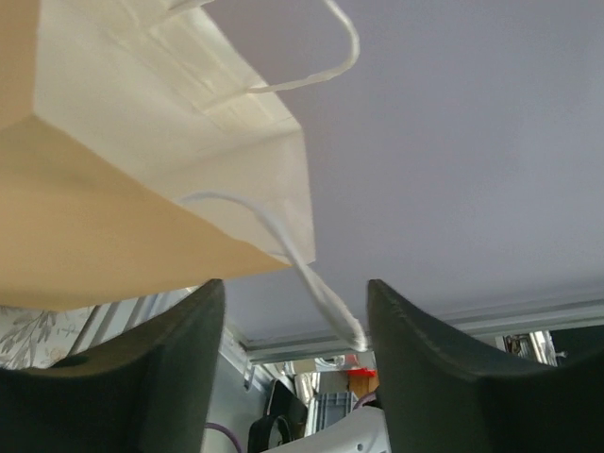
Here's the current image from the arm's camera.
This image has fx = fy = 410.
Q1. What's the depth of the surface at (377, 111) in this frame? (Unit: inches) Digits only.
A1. 14.9

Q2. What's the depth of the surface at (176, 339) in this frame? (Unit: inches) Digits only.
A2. 3.6

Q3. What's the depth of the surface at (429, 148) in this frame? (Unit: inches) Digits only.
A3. 15.6

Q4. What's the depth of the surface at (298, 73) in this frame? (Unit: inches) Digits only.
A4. 14.7

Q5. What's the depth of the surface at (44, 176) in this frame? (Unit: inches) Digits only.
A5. 5.7

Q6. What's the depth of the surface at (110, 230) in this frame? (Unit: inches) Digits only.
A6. 7.6

